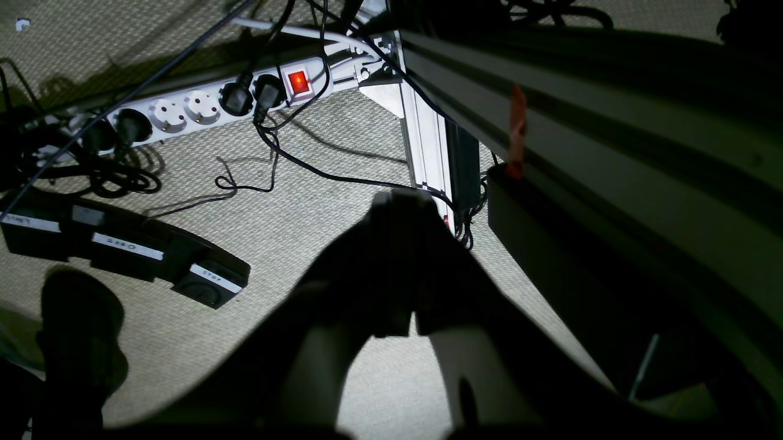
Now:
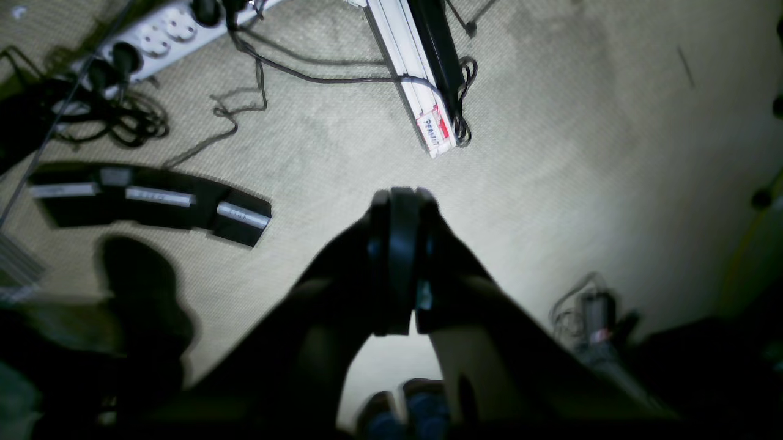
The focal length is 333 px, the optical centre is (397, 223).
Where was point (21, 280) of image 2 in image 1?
out of view
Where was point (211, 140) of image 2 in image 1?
[205, 198]
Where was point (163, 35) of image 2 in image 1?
[182, 110]
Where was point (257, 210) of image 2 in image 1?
[235, 272]
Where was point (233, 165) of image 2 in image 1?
[223, 224]
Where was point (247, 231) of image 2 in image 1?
[217, 292]
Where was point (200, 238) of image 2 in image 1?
[162, 288]
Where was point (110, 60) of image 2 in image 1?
[114, 123]
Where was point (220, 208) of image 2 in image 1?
[194, 266]
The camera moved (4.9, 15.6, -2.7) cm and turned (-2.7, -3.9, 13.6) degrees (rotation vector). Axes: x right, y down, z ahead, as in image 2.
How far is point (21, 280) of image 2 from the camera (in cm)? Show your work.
In image 1: out of view, so can't triangulate
Depth by eye ≈ 59.6 cm
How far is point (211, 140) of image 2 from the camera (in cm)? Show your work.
In image 1: (205, 198)
Lens distortion: small
Without the rotation = (205, 198) rotated by (2.7, 3.9, -13.6) degrees = (231, 225)
Shift in y = 225 - 140 = 85 px
Pixels from centre = 225 - 223 = 2 px
Depth = (focal length * move down - pixels from centre * move ahead) / shift = (333 * 15.6 - 2 * (-2.7)) / 85 = (5194.8 - (-5.4)) / 85 = 5200.2 / 85 = 61.2 cm
